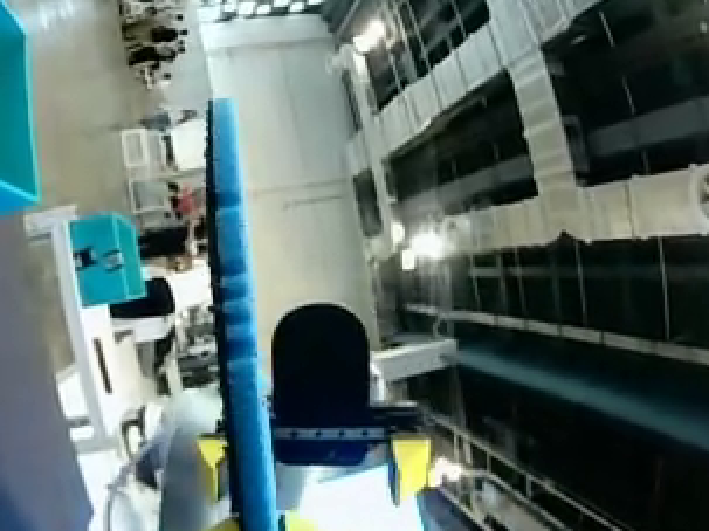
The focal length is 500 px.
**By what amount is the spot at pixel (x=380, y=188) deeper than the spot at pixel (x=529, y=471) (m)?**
2.63 m.

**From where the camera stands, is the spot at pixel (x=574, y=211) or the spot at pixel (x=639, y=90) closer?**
The spot at pixel (x=639, y=90).

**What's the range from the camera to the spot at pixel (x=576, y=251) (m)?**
6.28 m.

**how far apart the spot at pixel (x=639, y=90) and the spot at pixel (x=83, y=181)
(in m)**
6.39 m.

